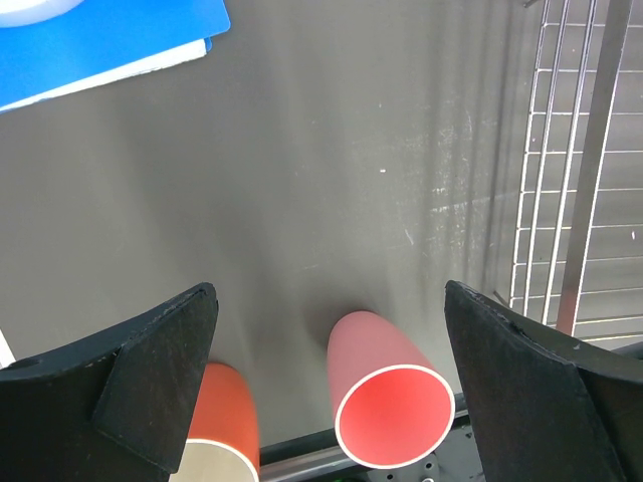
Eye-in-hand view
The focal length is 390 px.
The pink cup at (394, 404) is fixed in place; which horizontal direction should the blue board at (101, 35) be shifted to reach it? Right
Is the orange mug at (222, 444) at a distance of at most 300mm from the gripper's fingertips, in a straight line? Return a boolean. True
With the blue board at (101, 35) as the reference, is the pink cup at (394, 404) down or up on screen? Down
